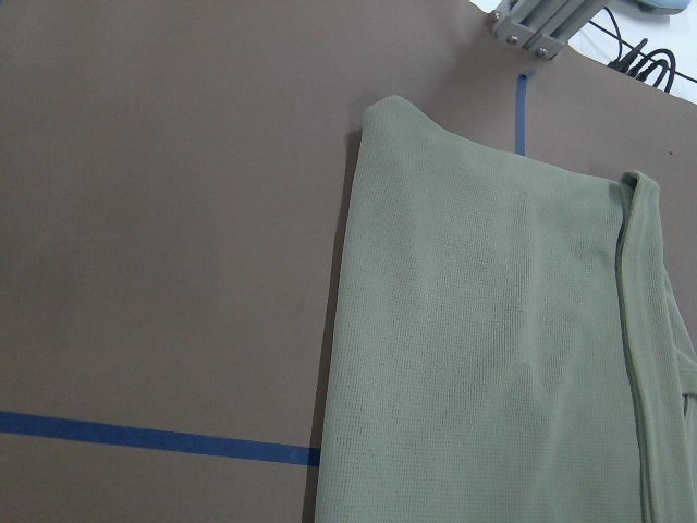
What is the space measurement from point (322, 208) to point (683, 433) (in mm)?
336

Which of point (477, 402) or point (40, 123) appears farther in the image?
point (477, 402)

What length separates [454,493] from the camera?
0.32 metres

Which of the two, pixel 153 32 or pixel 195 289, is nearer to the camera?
pixel 195 289

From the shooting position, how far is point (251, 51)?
37.0 centimetres

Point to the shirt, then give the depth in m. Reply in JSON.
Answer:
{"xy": [490, 349], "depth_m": 0.363}

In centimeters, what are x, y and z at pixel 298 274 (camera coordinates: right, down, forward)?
(-3.3, 0.6, 33.1)

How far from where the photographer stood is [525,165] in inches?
17.07

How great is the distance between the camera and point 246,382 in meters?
0.30

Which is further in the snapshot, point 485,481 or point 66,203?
point 485,481

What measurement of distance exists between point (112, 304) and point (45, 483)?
0.10 metres

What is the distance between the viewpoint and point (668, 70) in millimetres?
602

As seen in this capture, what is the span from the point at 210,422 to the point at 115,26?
0.27 metres

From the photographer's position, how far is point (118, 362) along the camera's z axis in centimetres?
27.8

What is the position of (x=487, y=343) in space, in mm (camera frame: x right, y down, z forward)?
(99, 57, 364)

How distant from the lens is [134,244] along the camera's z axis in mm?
300

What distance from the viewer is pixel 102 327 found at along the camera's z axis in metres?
0.28

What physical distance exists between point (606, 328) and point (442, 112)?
22.0cm
